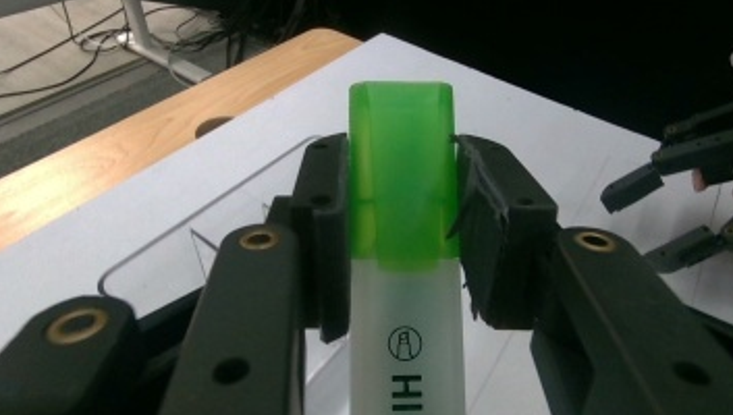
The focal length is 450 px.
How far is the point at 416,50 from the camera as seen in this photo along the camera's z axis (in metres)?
0.552

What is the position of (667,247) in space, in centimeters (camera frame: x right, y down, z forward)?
(18.7, 2.5, 27.5)

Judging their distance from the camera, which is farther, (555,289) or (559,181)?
(559,181)

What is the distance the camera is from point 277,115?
0.433 m

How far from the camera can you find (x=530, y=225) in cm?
7.8

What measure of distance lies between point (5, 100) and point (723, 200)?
184.8 cm

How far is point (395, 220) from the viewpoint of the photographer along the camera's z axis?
97 millimetres

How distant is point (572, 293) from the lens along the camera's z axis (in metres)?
0.067

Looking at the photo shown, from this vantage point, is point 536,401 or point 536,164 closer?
point 536,401

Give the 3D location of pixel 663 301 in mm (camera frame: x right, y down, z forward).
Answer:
(41, 13, 61)

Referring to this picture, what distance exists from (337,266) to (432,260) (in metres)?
0.025

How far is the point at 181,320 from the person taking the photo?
0.073 m

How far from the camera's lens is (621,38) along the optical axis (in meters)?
0.994

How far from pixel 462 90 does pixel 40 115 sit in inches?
57.70

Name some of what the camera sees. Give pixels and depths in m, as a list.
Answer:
- tray (202, 252): 0.312 m
- highlighter (405, 279): 0.096 m

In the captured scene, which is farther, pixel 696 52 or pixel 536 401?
pixel 696 52

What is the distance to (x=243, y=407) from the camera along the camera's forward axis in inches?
1.83

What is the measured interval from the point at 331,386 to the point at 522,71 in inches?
42.76
